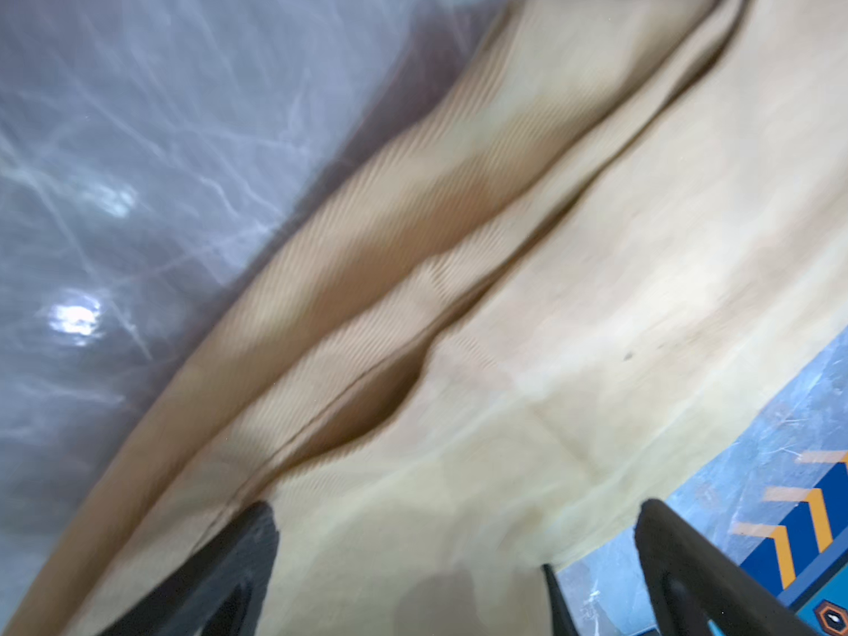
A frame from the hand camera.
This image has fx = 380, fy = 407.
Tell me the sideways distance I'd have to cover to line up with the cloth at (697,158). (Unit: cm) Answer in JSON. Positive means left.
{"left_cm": -6.2}
